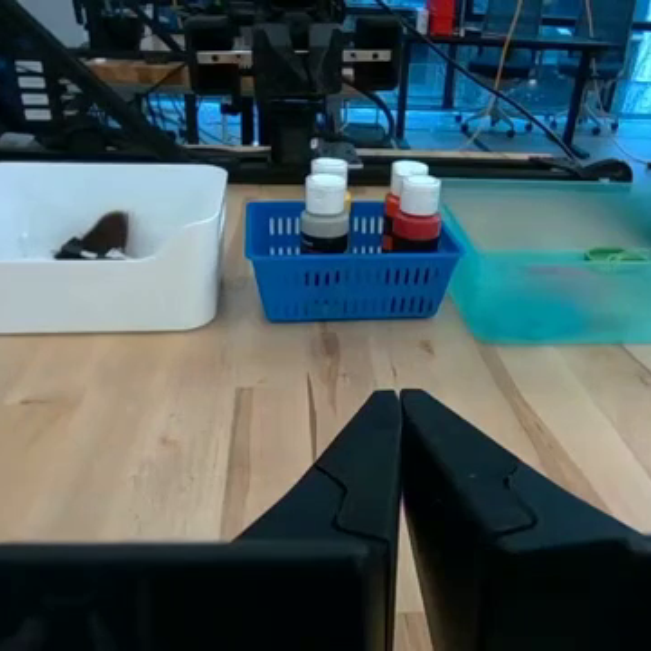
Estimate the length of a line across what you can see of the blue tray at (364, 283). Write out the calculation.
Physical size ≈ 13.9 cm
Edge pixels: (252, 261), (456, 261)
Size in the image = 456 - 252 = 204 px
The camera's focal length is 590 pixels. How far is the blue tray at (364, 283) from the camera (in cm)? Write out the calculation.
Depth = focal length · physical size / size in the image = 590 · 13.9 / 204 = 40.2 cm
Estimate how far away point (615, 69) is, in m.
4.48
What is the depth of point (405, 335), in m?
0.42
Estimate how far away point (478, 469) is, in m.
0.07
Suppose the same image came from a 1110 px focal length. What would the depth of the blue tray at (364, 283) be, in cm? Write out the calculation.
Depth = focal length · physical size / size in the image = 1110 · 13.9 / 204 = 75.6 cm
